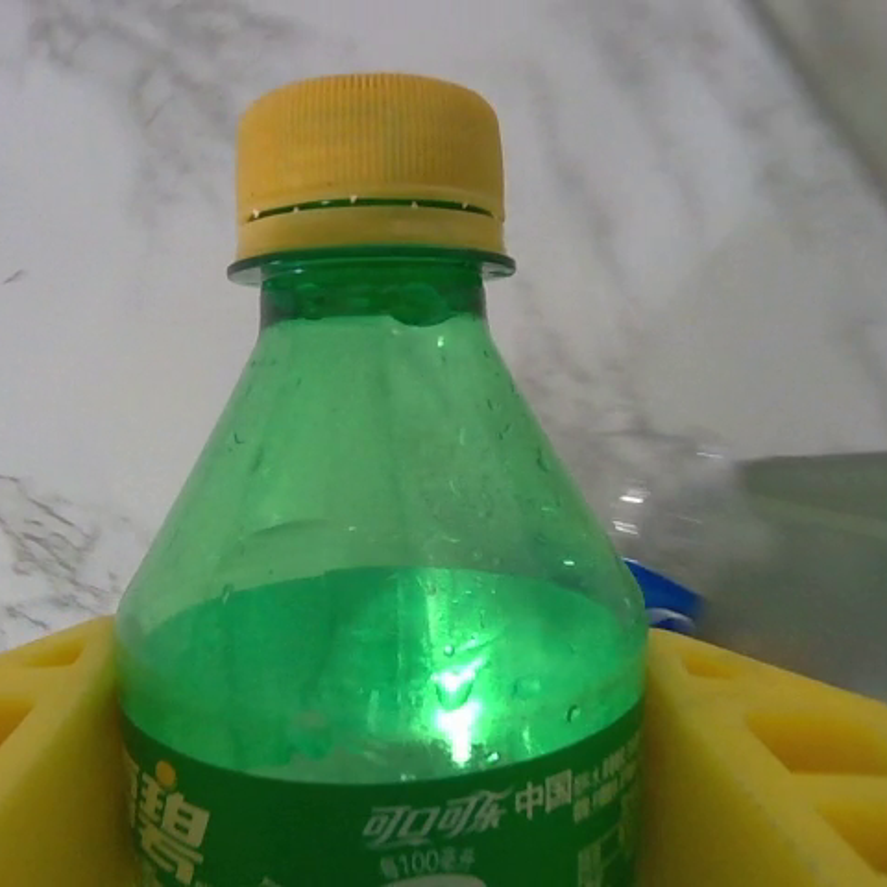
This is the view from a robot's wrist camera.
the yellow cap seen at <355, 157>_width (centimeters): 1.8
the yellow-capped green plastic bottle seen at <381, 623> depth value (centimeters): 6.5
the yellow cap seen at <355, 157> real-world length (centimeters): 2.9
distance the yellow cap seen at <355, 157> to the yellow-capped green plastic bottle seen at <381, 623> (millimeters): 46
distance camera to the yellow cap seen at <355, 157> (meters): 0.073
